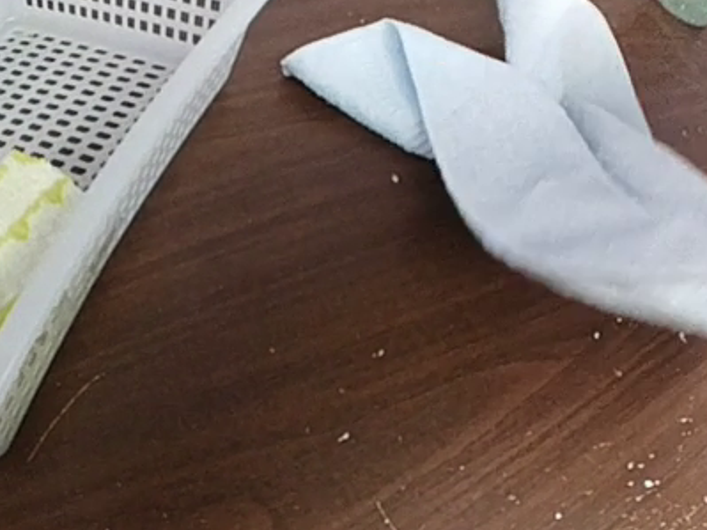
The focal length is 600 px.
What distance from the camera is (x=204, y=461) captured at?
26.1 cm

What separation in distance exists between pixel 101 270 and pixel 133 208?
3.7 centimetres

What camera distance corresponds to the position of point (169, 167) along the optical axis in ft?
1.112

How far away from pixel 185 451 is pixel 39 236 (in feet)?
0.390

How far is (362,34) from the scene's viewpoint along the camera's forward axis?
1.189 feet

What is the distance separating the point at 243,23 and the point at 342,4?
8.17 inches

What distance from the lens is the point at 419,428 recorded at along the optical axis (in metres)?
0.284

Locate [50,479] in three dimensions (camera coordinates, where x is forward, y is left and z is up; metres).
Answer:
(0.244, 0.144, -0.097)

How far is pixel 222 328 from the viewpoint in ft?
0.967

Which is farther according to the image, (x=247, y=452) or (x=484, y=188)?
(x=484, y=188)

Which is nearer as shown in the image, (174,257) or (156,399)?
(156,399)

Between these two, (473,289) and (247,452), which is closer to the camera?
(247,452)

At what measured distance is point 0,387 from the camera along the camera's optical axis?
0.539 ft

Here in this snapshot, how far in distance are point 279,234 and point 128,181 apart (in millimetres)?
125

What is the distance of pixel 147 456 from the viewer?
0.845ft

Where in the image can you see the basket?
[176,123]

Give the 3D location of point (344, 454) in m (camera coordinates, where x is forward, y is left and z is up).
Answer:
(0.272, 0.005, -0.089)

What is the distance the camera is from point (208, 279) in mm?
307
